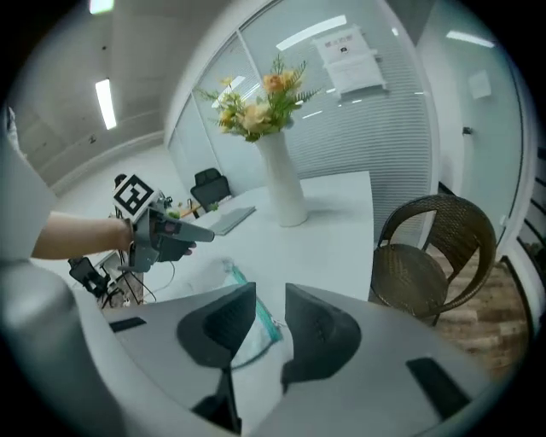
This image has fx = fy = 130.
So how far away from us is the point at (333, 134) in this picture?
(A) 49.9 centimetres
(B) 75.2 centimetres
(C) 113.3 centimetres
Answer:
(B) 75.2 centimetres
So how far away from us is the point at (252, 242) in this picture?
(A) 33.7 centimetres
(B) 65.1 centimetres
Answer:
(A) 33.7 centimetres
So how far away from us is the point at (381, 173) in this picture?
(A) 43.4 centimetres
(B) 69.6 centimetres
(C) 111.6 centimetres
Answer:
(B) 69.6 centimetres
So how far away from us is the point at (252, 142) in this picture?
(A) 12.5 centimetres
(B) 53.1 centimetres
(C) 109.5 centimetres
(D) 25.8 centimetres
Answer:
(D) 25.8 centimetres
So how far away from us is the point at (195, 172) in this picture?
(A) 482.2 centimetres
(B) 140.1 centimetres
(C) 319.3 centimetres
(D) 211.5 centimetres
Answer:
(D) 211.5 centimetres
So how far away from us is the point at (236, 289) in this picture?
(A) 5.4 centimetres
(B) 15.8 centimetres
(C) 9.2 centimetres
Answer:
(C) 9.2 centimetres
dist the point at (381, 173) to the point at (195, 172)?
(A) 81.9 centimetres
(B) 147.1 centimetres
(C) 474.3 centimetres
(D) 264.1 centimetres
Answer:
(D) 264.1 centimetres
